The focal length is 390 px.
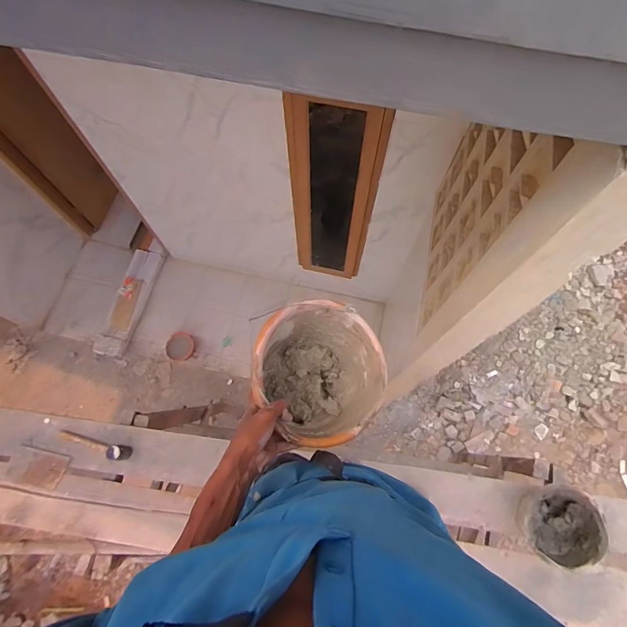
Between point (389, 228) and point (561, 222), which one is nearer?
point (561, 222)

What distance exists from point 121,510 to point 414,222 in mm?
2084

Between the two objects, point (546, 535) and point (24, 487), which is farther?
point (24, 487)

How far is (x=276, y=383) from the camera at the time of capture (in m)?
0.770

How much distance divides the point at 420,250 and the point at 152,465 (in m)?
2.042

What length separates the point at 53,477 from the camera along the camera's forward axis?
1.542 metres

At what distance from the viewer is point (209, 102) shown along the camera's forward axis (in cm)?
194.3

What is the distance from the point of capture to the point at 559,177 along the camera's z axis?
671 mm

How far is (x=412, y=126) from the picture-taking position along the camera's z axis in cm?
171.1

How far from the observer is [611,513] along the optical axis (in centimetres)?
138.6

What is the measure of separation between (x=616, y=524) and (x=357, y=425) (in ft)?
4.519

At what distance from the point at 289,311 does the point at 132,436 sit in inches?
49.32

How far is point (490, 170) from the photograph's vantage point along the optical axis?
48.75 inches

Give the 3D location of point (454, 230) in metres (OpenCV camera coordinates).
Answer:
(0.562, -0.333, 1.549)

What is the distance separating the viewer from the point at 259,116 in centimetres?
205.4

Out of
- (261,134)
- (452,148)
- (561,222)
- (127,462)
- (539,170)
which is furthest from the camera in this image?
(261,134)

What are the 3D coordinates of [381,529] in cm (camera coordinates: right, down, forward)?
(5.4, 17.3, 31.0)

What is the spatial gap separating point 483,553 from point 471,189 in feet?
4.350

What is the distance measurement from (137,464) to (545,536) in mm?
1518

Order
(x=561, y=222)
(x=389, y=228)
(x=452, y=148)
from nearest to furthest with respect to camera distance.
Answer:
(x=561, y=222), (x=452, y=148), (x=389, y=228)

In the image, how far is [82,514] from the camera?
58.56 inches

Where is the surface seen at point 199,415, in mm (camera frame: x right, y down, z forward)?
(-791, 707, 2676)

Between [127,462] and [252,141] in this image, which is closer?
[127,462]
